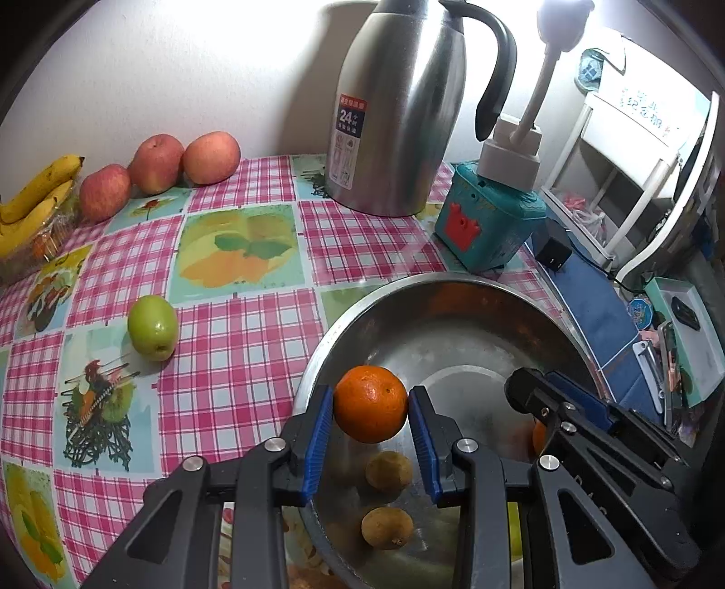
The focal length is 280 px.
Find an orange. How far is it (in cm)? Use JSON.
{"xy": [371, 397], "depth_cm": 11.1}
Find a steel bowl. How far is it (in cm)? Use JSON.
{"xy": [454, 334], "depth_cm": 20.5}
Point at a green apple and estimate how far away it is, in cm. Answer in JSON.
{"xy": [152, 317], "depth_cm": 13.5}
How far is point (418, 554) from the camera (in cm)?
11.7
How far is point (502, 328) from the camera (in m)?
0.21
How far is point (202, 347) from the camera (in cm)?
16.6
